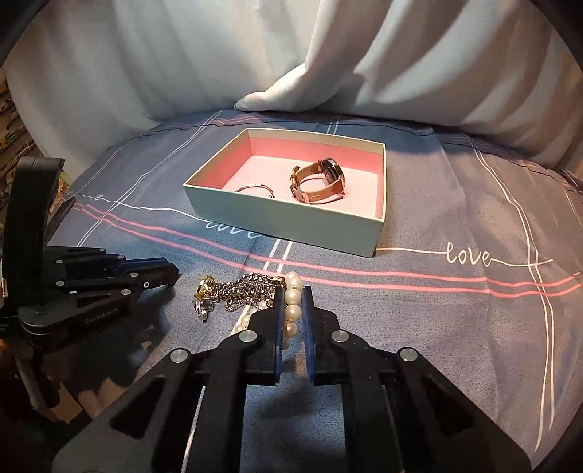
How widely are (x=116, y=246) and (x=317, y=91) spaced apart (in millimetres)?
413

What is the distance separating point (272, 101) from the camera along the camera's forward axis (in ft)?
1.198

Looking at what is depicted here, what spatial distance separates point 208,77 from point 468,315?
638 mm

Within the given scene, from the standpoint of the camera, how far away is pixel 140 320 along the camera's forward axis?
159mm

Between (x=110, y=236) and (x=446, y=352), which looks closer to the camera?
(x=446, y=352)

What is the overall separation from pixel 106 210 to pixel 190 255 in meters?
0.247

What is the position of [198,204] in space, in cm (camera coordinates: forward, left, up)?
(23.0, 10.2, 3.3)

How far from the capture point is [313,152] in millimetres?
302

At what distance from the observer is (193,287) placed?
0.612 ft

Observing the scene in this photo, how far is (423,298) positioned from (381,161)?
0.178 metres

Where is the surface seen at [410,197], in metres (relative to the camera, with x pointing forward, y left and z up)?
(0.244, -0.145, 0.046)

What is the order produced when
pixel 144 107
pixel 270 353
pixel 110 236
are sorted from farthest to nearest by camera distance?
1. pixel 144 107
2. pixel 110 236
3. pixel 270 353

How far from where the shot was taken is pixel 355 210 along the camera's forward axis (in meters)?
0.245

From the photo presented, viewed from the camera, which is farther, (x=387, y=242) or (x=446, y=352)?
(x=387, y=242)

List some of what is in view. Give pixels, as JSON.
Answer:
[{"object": "pearl bracelet", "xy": [293, 302]}]

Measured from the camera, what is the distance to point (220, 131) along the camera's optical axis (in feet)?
1.451

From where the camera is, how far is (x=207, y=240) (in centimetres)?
22.4

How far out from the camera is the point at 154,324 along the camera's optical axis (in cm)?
15.8
